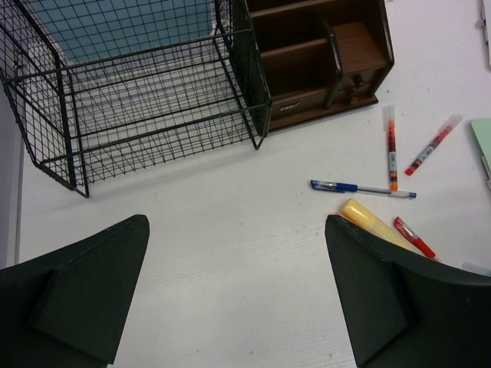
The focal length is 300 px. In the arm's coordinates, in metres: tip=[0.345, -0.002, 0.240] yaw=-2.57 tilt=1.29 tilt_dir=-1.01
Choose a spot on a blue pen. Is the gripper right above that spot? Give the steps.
Blue pen: pixel (317, 184)
Spot straight below the gripper: (237, 277)
Gap right in the picture ≈ 0.112 m
Gap up in the picture ≈ 0.124 m
Picture right, in the arm's axes = (cos(yaw), sin(yaw)) = (cos(-2.57), sin(-2.57)) = (-0.841, -0.541)
Picture up, in the arm's axes = (-sin(yaw), cos(yaw)) = (0.541, -0.841)
Move = gap right × picture right + gap up × picture up = 0.112 × (-0.841, -0.541) + 0.124 × (0.541, -0.841) = (-0.027, -0.165) m
New position = tip + move = (0.345, -0.002) + (-0.027, -0.165) = (0.318, -0.167) m
Length of the move = √((-0.027)² + (-0.165)²) = 0.167 m
Lined up (within 0.02 m)? 0.167 ≥ 0.02, so no
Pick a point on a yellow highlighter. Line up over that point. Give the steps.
Yellow highlighter: pixel (354, 211)
Spot straight below the gripper: (237, 277)
Gap right in the picture ≈ 0.153 m
Gap up in the picture ≈ 0.081 m
Picture right, in the arm's axes = (cos(yaw), sin(yaw)) = (cos(-2.57), sin(-2.57)) = (-0.841, -0.541)
Picture up, in the arm's axes = (-sin(yaw), cos(yaw)) = (0.541, -0.841)
Move = gap right × picture right + gap up × picture up = 0.153 × (-0.841, -0.541) + 0.081 × (0.541, -0.841) = (-0.085, -0.151) m
New position = tip + move = (0.345, -0.002) + (-0.085, -0.151) = (0.260, -0.153) m
Length of the move = √((-0.085)² + (-0.151)²) = 0.173 m
Lined up already (within 0.02 m)? 0.173 ≥ 0.02, so no
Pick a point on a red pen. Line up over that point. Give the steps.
Red pen: pixel (410, 235)
Spot straight below the gripper: (237, 277)
Gap right in the picture ≈ 0.230 m
Gap up in the picture ≈ 0.051 m
Picture right, in the arm's axes = (cos(yaw), sin(yaw)) = (cos(-2.57), sin(-2.57)) = (-0.841, -0.541)
Picture up, in the arm's axes = (-sin(yaw), cos(yaw)) = (0.541, -0.841)
Move = gap right × picture right + gap up × picture up = 0.230 × (-0.841, -0.541) + 0.051 × (0.541, -0.841) = (-0.166, -0.167) m
New position = tip + move = (0.345, -0.002) + (-0.166, -0.167) = (0.179, -0.169) m
Length of the move = √((-0.166)² + (-0.167)²) = 0.235 m
Lined up already (within 0.02 m)? 0.235 ≥ 0.02, so no
